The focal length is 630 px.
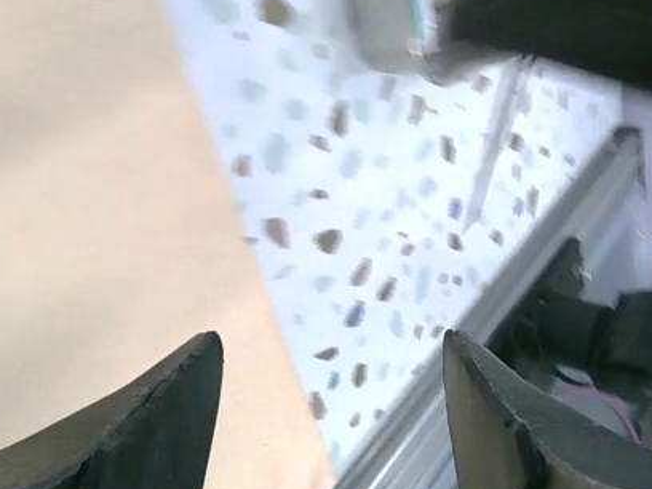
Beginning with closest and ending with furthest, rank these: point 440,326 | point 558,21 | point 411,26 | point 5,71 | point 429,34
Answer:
point 558,21 → point 5,71 → point 411,26 → point 429,34 → point 440,326

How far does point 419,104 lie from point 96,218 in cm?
22.6

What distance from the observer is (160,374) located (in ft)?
0.37

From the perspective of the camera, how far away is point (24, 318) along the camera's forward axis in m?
0.24

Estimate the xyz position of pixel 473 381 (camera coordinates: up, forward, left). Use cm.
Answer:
(-2.4, 11.0, -2.6)

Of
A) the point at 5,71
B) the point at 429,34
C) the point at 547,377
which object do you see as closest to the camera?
the point at 5,71

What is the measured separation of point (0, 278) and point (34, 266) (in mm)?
12

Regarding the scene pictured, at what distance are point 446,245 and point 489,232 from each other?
0.206ft

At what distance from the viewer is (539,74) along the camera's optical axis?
516 mm

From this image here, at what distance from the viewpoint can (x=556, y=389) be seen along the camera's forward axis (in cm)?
58.7

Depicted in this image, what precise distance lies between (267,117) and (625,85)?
177 mm

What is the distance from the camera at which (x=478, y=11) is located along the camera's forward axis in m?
0.19

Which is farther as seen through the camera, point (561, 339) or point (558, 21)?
point (561, 339)

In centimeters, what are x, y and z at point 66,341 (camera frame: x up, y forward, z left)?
(-3.8, 25.4, 10.3)

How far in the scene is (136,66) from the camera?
0.837ft

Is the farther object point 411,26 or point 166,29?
point 411,26

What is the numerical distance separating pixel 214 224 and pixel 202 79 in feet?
0.22

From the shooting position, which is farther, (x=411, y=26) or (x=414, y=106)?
(x=414, y=106)

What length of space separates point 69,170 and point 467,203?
301 mm

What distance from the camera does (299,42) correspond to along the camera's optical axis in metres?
0.32

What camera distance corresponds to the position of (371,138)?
0.37m

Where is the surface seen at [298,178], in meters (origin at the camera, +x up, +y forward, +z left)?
(0.035, 0.335, 0.014)

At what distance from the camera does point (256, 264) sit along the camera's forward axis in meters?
0.32
